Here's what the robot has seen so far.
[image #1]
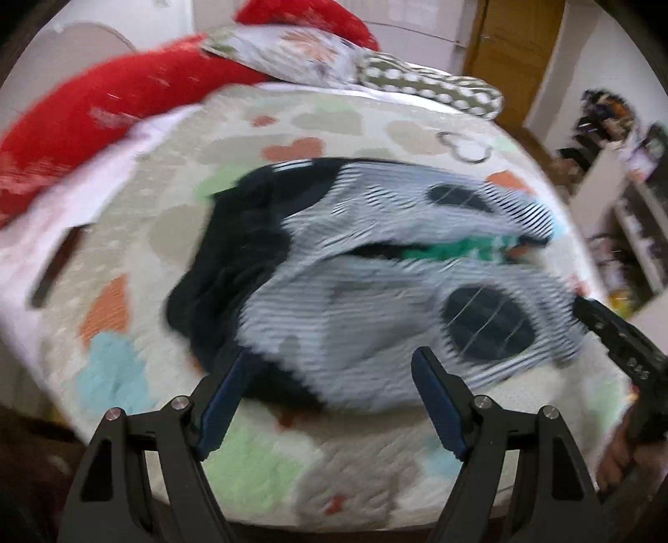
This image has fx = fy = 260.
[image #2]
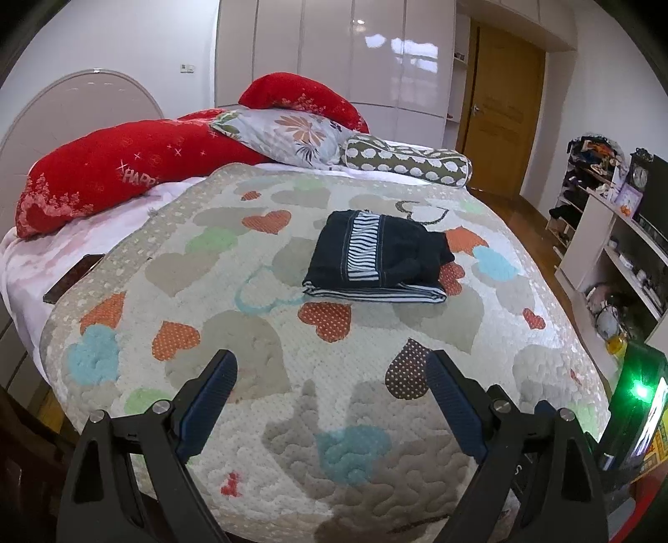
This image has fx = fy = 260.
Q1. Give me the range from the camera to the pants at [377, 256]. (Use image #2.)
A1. About 11.9in

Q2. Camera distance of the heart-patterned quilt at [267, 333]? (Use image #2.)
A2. About 10.0in

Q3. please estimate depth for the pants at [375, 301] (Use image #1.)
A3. About 8.2in

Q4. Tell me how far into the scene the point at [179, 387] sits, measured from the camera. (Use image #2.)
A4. About 7.6in

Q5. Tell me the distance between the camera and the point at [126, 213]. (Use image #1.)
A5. About 10.2in

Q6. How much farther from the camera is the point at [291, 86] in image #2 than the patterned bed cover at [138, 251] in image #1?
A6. 17.5in

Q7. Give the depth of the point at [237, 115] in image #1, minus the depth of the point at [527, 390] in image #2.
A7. 8.1in

